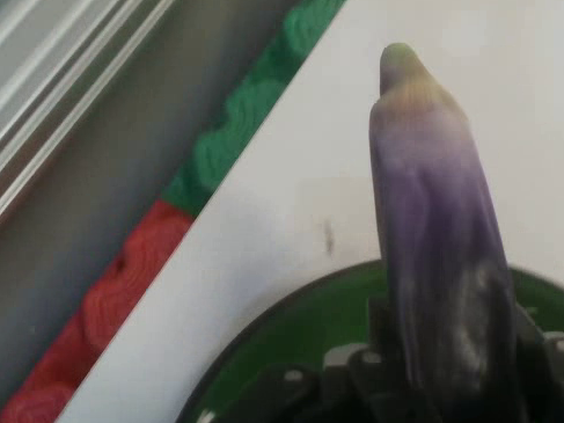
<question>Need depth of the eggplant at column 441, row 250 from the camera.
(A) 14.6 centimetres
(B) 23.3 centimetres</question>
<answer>A</answer>
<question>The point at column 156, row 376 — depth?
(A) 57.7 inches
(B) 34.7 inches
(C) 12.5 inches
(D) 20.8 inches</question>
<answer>C</answer>
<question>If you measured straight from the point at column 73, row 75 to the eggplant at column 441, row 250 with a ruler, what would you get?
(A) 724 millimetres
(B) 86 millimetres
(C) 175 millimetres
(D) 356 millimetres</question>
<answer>D</answer>
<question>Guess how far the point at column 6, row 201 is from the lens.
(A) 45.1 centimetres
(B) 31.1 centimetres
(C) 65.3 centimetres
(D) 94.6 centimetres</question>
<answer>A</answer>
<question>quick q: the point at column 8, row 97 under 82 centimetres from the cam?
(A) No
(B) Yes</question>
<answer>B</answer>
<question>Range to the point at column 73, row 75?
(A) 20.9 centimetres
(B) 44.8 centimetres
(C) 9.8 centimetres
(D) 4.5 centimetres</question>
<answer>B</answer>
